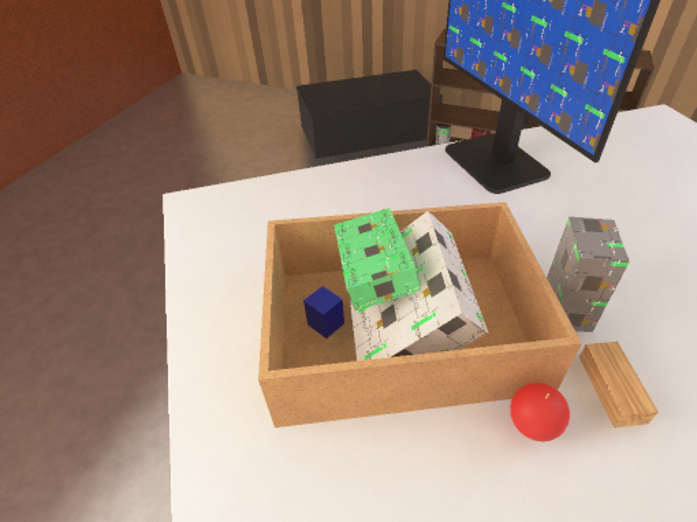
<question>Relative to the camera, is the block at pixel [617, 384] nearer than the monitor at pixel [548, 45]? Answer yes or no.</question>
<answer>yes</answer>
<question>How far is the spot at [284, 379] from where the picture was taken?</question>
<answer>21.8 inches</answer>
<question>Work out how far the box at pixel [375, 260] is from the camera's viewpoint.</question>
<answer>25.0 inches</answer>
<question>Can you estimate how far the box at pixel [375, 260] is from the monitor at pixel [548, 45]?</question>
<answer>21.4 inches</answer>
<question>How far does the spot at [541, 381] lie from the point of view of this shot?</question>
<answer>24.3 inches</answer>
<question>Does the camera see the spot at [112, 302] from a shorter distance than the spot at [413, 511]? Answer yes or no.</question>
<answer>no</answer>
